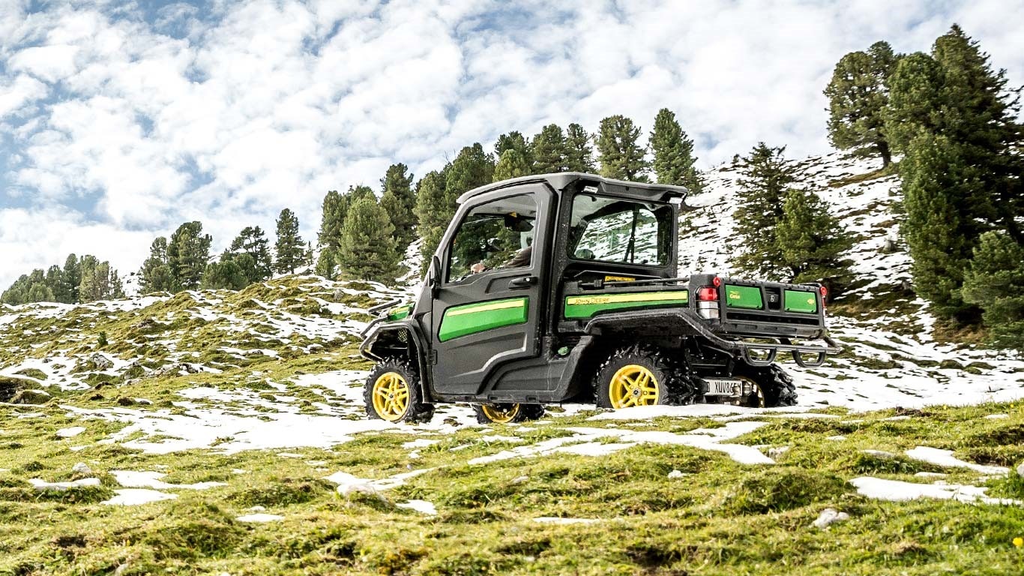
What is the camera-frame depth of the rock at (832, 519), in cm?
367.2
